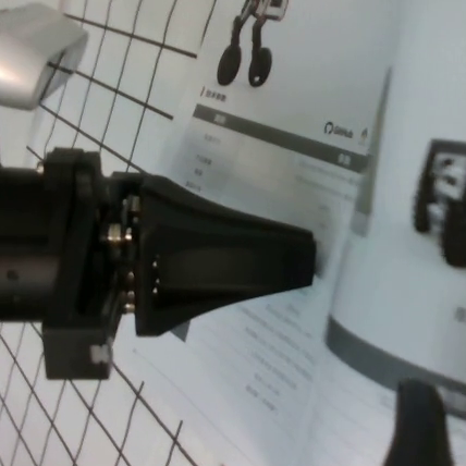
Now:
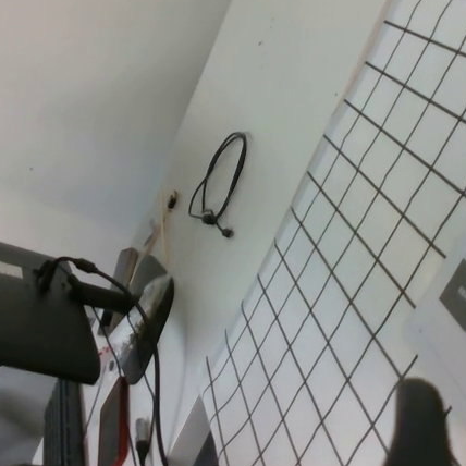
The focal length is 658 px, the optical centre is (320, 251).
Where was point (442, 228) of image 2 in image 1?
hidden
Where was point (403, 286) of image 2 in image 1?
hidden
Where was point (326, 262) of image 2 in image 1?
hidden
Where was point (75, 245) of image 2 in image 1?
out of view
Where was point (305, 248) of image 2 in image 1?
hidden
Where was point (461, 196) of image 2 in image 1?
hidden
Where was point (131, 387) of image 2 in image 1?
out of view
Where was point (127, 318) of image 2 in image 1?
out of view
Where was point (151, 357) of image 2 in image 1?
out of view
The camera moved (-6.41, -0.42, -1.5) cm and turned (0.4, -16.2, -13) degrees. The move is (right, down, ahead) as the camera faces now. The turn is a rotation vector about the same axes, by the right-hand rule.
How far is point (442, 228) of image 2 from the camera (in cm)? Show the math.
Match in image 1: hidden, so can't triangulate
Depth ~ 45.5 cm
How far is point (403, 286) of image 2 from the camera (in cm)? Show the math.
Match in image 1: hidden, so can't triangulate
Depth ~ 47.1 cm
